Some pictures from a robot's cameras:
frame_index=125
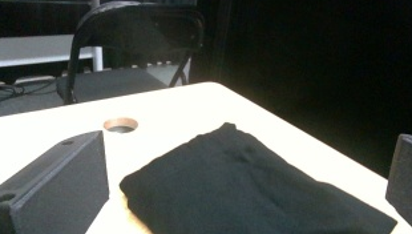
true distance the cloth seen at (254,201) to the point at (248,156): 0.07m
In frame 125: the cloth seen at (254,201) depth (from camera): 0.27m
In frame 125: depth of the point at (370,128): 1.01m
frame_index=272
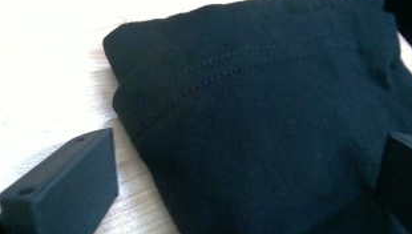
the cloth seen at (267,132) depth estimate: 0.09m
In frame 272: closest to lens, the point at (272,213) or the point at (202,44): The point at (272,213)
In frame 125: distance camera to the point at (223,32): 1.42m
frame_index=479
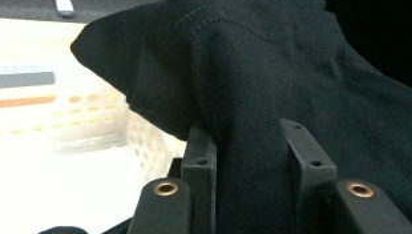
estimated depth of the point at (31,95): 0.22m
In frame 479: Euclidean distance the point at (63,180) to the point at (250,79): 0.23m
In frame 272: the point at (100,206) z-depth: 0.08m
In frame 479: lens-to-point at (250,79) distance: 0.09m
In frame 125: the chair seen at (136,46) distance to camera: 0.85m
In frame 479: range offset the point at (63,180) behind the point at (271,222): 0.18m
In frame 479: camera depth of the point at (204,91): 0.09m
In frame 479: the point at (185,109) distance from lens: 0.11m
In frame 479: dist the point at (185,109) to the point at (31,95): 0.17m
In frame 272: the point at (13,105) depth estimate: 0.10m
